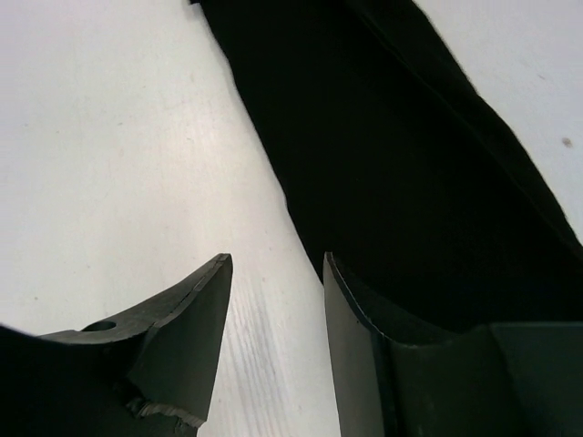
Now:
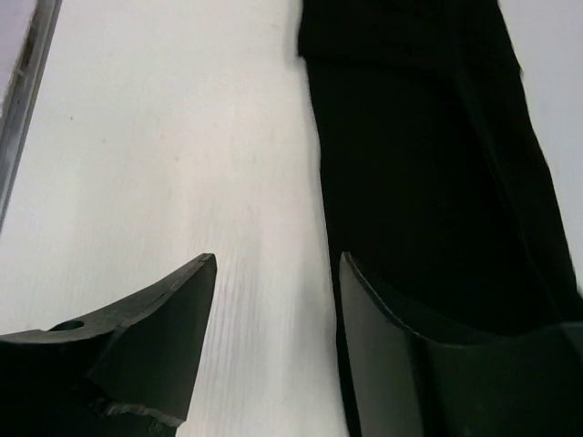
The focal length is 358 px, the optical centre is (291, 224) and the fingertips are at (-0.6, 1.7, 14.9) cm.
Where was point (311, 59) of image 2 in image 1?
[204, 3]
